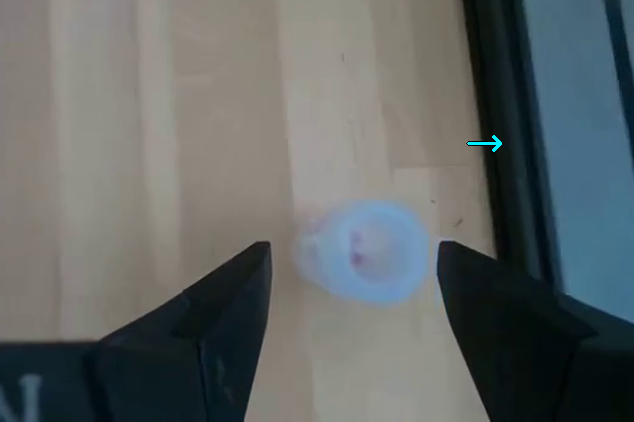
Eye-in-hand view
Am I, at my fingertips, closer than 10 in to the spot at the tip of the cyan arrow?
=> Yes
